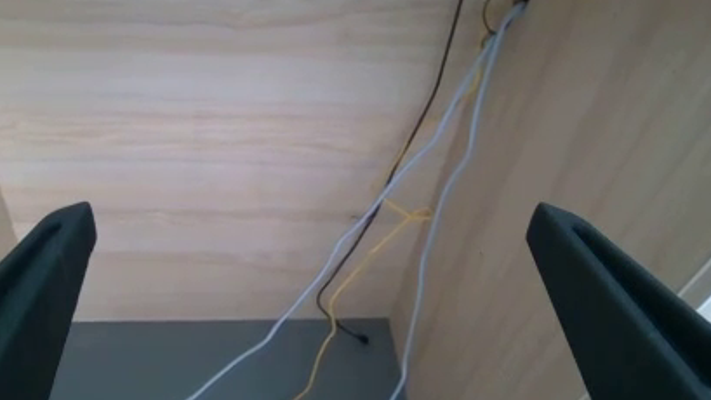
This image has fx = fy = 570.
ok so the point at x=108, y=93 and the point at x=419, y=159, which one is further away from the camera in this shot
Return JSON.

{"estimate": "point at x=419, y=159"}

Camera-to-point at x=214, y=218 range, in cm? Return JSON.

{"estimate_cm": 98.3}

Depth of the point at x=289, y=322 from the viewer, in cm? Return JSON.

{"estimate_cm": 118.2}

